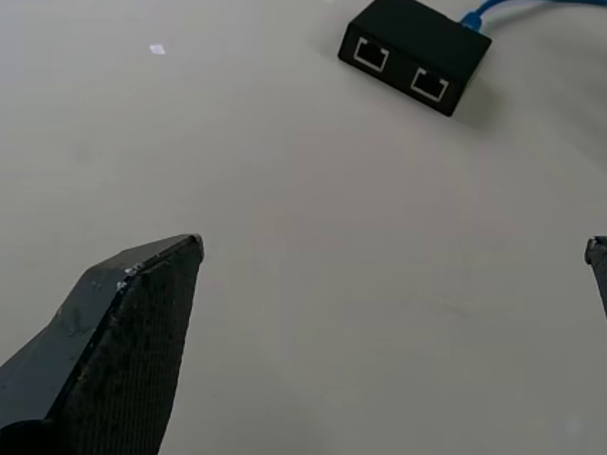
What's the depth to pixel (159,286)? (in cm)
8 cm.
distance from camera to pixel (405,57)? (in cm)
23 cm.
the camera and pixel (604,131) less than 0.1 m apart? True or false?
False.
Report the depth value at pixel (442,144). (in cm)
23 cm.
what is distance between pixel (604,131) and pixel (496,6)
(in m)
0.10 m.
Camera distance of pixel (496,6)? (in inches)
12 in.
